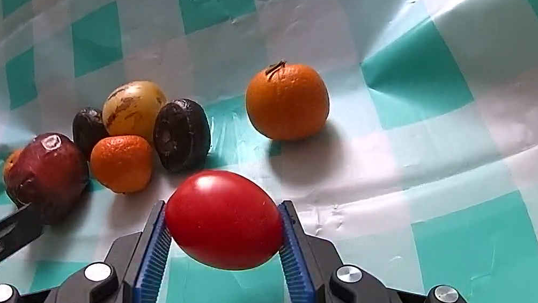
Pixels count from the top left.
To start with the rightmost of the two items in the image, which should the arm pick up, the red tomato at pixel <219, 217> or the yellowish fruit at pixel <130, 110>? Answer: The red tomato.
If the image is split into two equal columns numbered 0 and 1 from the left, which holds the yellowish fruit at pixel <130, 110>, column 1 or column 0? Answer: Column 0.
Viewed upside down, would the dark brown round fruit at pixel <181, 135> look higher in the photo than the red tomato at pixel <219, 217>? Answer: No.
If the dark brown round fruit at pixel <181, 135> is ranked as more distant from the camera than the red tomato at pixel <219, 217>, is that ranking wrong or correct? Answer: Correct.
A laser rangefinder at the camera fires one pulse that strikes both the yellowish fruit at pixel <130, 110> and the red tomato at pixel <219, 217>. Does the reflection off the yellowish fruit at pixel <130, 110> come back later? Answer: Yes.
Which way should the camera turn, left or right, for the dark brown round fruit at pixel <181, 135> to still be visible after whatever is at the centre of the current view has left the frame? Answer: Left.
